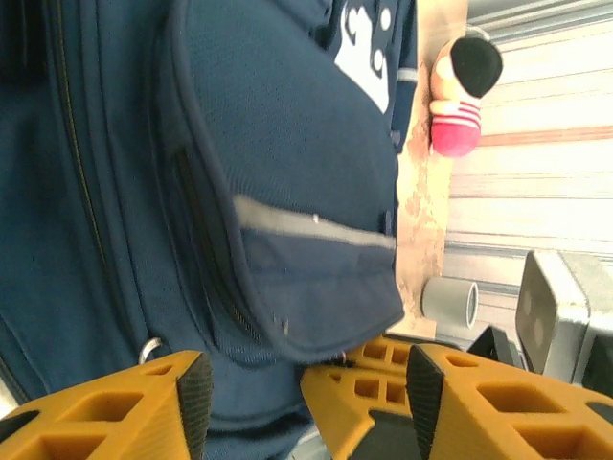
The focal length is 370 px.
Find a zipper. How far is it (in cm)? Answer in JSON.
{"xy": [220, 287], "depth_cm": 12.8}
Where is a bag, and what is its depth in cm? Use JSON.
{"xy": [198, 168], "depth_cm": 11.4}
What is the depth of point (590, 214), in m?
0.642
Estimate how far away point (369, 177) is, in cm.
24.4
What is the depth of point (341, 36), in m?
0.224
